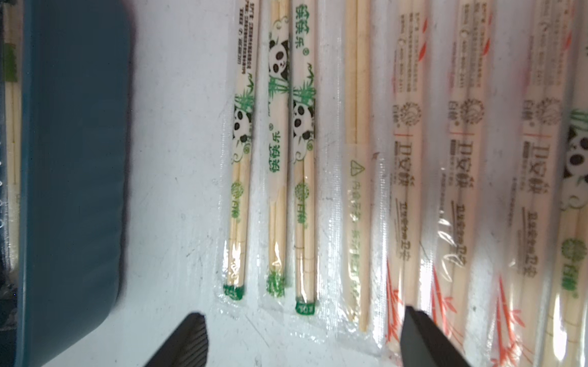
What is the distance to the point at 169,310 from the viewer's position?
0.23m

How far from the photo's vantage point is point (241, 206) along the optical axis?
186 mm

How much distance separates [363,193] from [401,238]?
0.95 inches

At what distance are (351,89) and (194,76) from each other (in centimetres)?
9.5

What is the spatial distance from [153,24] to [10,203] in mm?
181

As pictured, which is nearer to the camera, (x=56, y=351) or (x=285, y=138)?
(x=285, y=138)

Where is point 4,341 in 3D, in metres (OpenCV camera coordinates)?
(-0.187, 0.093, 0.246)

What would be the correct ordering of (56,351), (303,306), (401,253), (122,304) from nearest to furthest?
(401,253)
(303,306)
(56,351)
(122,304)

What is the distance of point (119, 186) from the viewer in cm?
21.7

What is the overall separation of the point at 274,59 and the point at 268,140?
0.04 meters

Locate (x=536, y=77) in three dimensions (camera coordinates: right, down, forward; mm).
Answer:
(90, -37, 117)

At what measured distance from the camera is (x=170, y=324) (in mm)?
228

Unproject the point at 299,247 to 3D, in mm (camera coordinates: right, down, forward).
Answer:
(3, 29, 175)

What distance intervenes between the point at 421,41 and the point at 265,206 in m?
0.11

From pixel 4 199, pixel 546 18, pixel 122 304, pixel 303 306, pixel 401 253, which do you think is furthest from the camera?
pixel 4 199

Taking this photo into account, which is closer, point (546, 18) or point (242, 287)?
point (546, 18)

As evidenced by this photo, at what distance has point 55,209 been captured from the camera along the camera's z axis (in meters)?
0.18

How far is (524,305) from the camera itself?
0.13 m

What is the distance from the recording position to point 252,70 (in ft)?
0.57

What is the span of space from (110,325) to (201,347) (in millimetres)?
191

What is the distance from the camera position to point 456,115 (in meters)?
0.13

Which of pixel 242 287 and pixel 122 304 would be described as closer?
pixel 242 287

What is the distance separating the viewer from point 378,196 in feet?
0.51
